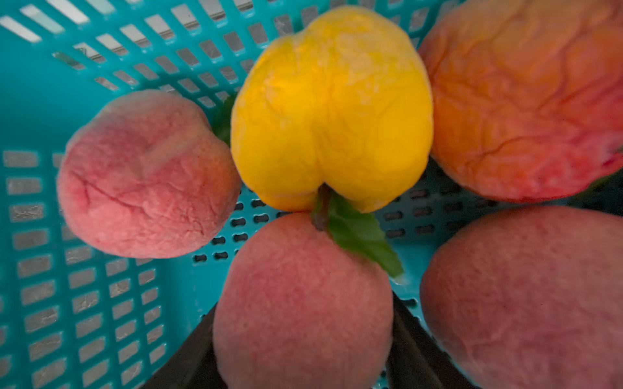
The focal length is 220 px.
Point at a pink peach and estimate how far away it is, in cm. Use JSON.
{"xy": [300, 269], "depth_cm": 6.9}
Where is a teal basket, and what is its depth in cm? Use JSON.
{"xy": [84, 302], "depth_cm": 10.5}
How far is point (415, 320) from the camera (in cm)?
8.0
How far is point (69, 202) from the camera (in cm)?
7.5
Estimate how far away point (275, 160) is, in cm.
7.2
